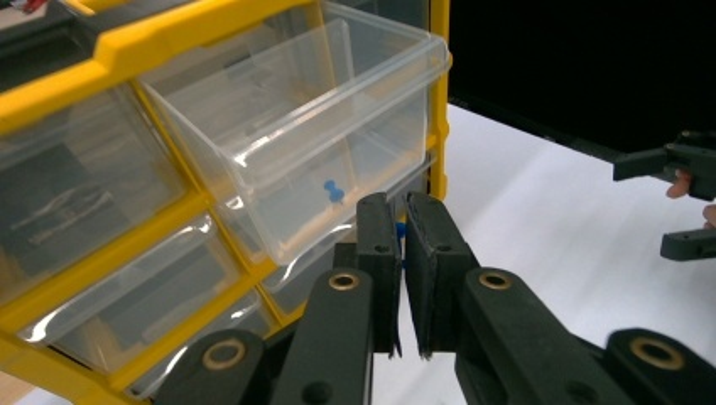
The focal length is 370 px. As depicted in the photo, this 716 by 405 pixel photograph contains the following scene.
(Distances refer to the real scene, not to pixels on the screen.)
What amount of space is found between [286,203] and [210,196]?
3.40 inches

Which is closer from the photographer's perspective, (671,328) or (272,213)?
(272,213)

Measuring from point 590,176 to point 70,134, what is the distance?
0.54 meters

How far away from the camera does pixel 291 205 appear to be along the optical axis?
0.584 ft

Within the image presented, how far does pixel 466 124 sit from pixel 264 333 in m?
0.44

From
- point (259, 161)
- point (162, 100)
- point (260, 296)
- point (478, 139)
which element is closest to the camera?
point (259, 161)

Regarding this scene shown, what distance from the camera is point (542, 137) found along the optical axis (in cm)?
136.2

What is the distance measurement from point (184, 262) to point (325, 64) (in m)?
0.16

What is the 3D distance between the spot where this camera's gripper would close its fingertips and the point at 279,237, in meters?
0.08

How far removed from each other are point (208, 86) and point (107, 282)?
0.435 feet

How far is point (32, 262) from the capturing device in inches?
7.48

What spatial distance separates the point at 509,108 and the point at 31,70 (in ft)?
4.74

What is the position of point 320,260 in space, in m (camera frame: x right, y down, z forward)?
(-0.038, 0.060, 0.370)

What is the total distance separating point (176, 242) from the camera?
23.5 cm

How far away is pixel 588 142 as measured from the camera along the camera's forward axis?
1.25 metres

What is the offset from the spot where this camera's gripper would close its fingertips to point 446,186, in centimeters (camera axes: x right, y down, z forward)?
(10.3, -2.6, 35.2)

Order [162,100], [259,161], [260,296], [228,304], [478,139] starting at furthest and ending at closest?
[478,139]
[260,296]
[228,304]
[162,100]
[259,161]

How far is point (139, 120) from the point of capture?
0.19m

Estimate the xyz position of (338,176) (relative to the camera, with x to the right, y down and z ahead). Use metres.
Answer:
(-0.010, -0.013, 0.193)

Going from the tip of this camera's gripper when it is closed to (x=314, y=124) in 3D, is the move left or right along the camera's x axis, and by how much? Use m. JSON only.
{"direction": "left", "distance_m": 0.027}

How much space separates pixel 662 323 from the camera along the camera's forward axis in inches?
13.53

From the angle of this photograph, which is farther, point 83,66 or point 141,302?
point 141,302

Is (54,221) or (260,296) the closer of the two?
(54,221)

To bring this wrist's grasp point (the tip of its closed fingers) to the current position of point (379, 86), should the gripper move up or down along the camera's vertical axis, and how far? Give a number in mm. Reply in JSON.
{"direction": "up", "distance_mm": 55}

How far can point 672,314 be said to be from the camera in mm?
348

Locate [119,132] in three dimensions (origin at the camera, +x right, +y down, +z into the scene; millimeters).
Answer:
(-123, -36, 187)

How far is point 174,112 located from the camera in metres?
0.15
